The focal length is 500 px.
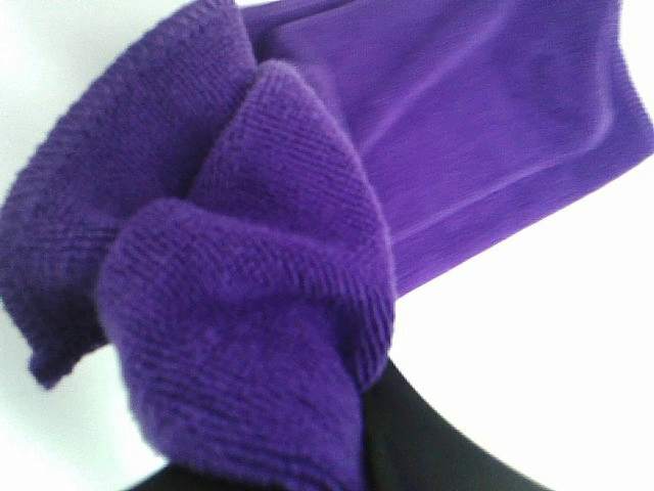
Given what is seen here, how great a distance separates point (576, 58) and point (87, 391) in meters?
0.24

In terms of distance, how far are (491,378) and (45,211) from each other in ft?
0.70

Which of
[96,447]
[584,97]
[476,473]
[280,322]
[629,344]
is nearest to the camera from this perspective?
[476,473]

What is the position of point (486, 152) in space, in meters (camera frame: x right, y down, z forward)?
(0.069, -0.030, 0.215)

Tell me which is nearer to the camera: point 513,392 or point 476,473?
point 476,473

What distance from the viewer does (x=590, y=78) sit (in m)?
0.23

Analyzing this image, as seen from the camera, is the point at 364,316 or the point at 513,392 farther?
the point at 513,392

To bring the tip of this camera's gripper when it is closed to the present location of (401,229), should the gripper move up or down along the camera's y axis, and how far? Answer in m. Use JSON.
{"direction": "up", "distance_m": 0.029}

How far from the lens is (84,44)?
0.16 meters

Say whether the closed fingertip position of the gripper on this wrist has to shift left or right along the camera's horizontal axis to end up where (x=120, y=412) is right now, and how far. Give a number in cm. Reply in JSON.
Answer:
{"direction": "left", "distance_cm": 7.5}

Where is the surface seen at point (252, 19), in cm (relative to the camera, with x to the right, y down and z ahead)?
(-2.6, -7.2, 17.9)

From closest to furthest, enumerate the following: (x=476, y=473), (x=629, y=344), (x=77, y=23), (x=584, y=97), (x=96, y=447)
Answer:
(x=476, y=473)
(x=77, y=23)
(x=96, y=447)
(x=584, y=97)
(x=629, y=344)

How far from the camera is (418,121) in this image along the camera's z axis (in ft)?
0.67

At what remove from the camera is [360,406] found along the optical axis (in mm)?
79

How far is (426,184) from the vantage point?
0.21 metres

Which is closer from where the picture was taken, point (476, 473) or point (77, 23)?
point (476, 473)

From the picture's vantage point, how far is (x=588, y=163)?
23.5cm

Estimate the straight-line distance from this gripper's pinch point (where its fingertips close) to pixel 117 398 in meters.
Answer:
0.10

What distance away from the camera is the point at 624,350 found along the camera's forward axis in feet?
0.89

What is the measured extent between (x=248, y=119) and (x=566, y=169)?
0.605 feet

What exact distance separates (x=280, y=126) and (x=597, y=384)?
25.1cm

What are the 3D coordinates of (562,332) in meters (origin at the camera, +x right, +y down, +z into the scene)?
(0.118, 0.055, 0.253)

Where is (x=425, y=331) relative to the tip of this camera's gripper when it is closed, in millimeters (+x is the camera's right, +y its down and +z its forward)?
(45, 17, 104)

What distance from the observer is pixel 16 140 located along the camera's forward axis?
161 mm

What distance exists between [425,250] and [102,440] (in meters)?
0.14

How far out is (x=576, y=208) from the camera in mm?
243

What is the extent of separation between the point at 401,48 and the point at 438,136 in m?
0.04
